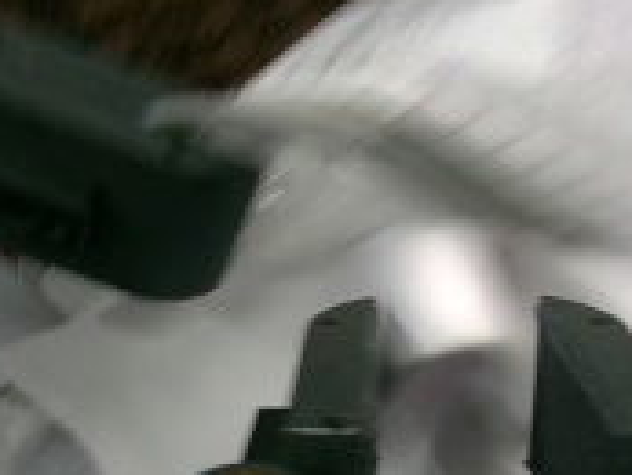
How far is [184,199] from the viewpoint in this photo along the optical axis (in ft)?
0.300

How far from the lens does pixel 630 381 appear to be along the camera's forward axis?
7.9cm

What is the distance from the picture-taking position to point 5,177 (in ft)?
0.304

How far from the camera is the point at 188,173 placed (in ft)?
0.295

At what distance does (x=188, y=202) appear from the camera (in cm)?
9.2

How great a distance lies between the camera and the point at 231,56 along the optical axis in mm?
211

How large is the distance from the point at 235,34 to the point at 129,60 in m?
0.029

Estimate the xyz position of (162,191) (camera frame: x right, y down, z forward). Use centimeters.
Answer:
(-1.7, -0.5, 9.1)

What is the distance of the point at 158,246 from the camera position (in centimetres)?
9.5

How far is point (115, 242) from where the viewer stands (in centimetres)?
9.6

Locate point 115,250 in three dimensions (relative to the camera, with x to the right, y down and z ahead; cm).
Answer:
(-2.3, 0.2, 9.7)

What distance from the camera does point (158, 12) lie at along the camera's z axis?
0.192 meters

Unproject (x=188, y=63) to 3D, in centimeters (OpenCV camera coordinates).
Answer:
(-3.1, -4.2, 20.4)
